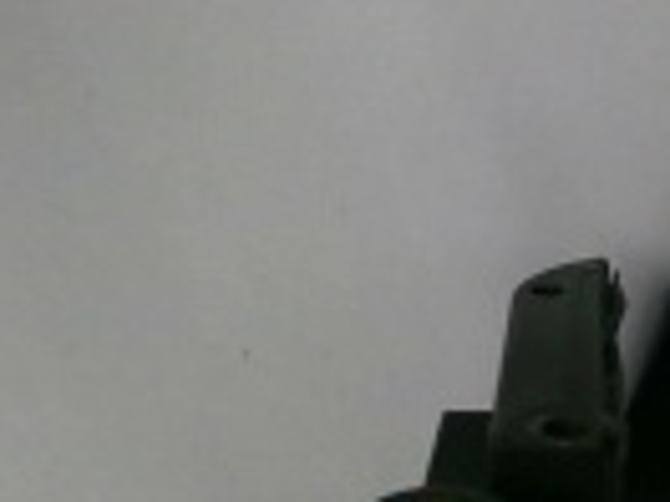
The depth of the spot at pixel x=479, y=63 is 116 millimetres.
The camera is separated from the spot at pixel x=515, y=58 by 115 millimetres.
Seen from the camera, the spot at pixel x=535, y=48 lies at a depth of 115 millimetres.
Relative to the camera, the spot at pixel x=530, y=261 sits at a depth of 113 millimetres.
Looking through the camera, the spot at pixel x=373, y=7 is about 121 millimetres away.
